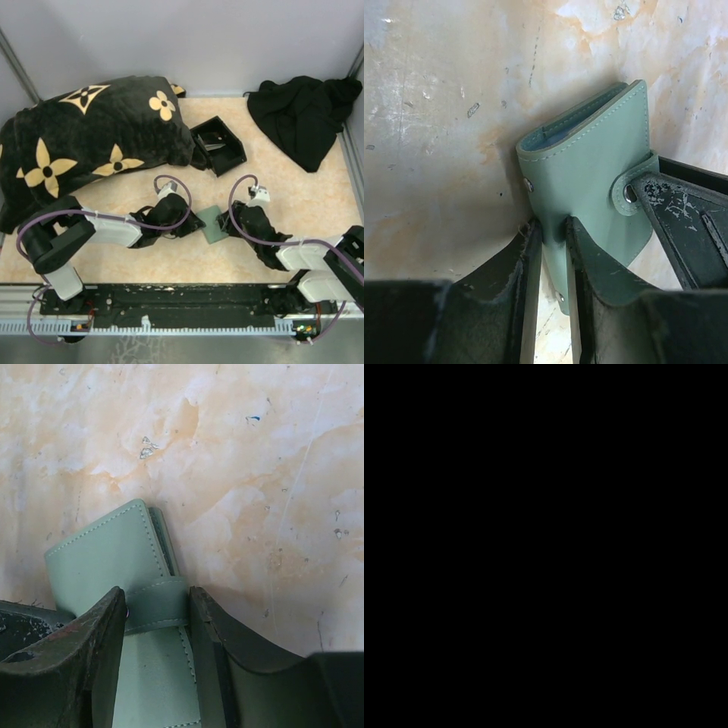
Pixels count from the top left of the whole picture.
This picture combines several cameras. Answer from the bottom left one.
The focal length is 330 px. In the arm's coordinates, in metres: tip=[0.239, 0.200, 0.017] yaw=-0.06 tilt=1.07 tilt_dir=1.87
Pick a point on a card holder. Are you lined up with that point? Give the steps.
Card holder: at (111, 554)
Spot straight below the gripper: (159, 593)
Offset right in the picture: about -0.026 m
Offset up in the picture: about 0.018 m
Picture right, in the arm's axes = (cos(yaw), sin(yaw)) = (cos(-0.06), sin(-0.06)) = (0.998, -0.060)
Picture up, in the arm's axes = (-sin(yaw), cos(yaw)) = (0.060, 0.998)
Move = offset right * picture right + offset up * picture up = -0.026 * (0.998, -0.060) + 0.018 * (0.060, 0.998) = (-0.025, 0.020) m
Goal = tip + move = (0.239, 0.200) + (-0.025, 0.020) = (0.214, 0.220) m
Length of the move = sqrt((-0.025)^2 + 0.020^2) = 0.032 m
Lined up (within 0.02 m)? 0.032 >= 0.02, so no
